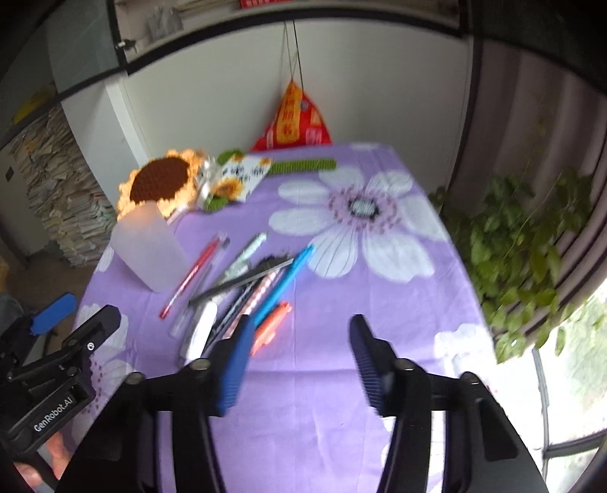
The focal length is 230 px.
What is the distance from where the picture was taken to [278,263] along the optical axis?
26.4 cm

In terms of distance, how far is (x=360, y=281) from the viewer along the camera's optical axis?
248 millimetres

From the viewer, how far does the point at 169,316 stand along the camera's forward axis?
0.243m

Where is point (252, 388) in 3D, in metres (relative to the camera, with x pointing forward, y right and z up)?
(0.187, -0.045, -0.119)

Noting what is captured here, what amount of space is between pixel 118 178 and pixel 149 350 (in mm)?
710

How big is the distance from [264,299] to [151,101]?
2.276 ft

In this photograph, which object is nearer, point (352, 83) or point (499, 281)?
point (499, 281)

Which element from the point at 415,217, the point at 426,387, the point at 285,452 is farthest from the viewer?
the point at 415,217

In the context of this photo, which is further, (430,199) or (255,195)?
(430,199)

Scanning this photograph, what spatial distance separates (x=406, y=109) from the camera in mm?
546

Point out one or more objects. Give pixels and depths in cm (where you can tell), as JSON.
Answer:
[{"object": "plant", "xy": [523, 242]}, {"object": "frosted plastic cup", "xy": [150, 250], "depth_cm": 21.6}, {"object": "orange marker", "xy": [271, 330], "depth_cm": 21.7}, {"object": "blue pen", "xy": [286, 278], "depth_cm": 25.2}]

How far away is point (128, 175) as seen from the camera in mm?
594

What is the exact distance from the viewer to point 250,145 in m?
0.642

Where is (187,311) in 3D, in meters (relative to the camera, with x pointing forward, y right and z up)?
(0.245, -0.133, -0.062)

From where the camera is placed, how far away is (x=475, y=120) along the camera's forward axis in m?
0.523

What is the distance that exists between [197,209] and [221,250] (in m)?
0.117

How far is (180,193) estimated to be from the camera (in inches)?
13.76

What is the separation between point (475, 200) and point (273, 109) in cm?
74.2
